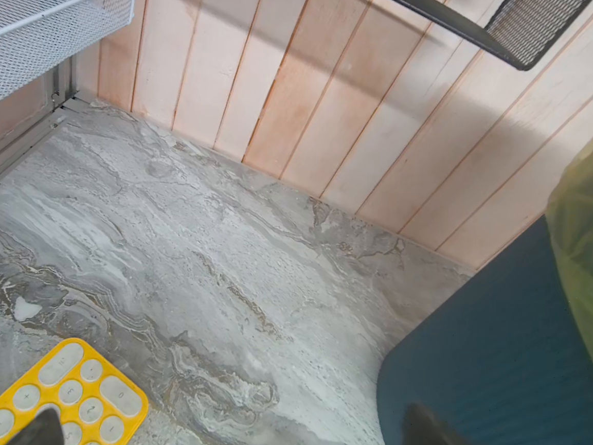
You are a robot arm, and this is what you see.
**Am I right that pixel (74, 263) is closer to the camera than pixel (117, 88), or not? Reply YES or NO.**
YES.

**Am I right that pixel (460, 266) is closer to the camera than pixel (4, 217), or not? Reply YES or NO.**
NO.

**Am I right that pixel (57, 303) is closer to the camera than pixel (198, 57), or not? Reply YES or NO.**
YES.

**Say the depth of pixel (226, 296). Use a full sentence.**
Looking through the camera, pixel (226, 296) is about 13.8 inches away.

